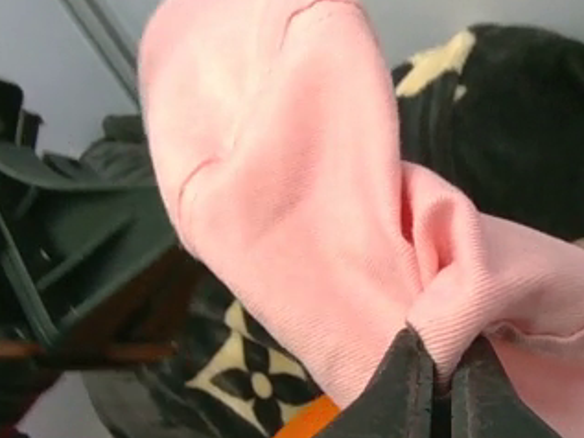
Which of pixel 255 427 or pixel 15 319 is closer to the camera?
pixel 15 319

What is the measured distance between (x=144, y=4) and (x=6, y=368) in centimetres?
55.2

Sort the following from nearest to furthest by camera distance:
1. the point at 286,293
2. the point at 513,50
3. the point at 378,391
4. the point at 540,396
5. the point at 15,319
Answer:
the point at 378,391 < the point at 540,396 < the point at 286,293 < the point at 15,319 < the point at 513,50

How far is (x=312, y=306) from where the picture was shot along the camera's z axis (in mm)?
162

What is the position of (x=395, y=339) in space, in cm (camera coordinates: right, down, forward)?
(1.8, 2.1, 13.5)

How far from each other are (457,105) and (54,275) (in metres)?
0.24

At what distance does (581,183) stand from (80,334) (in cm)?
28.0

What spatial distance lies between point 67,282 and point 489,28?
0.28 m

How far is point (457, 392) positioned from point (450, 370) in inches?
0.47

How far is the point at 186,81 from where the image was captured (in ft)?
0.67

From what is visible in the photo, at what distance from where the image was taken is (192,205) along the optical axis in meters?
0.19

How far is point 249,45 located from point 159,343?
17.1cm

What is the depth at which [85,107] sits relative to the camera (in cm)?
88.4

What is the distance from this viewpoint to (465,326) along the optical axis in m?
0.12

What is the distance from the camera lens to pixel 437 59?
47.5 cm

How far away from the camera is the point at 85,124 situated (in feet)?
2.90

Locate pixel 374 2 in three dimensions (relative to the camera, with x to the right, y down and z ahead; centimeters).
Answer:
(6.3, -15.9, 59.3)

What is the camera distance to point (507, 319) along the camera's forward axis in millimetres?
129

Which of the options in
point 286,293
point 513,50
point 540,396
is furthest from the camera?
point 513,50

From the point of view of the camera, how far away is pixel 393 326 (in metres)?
0.14

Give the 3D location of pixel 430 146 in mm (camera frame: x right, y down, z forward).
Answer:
(79, -41, 447)

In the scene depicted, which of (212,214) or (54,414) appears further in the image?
(54,414)
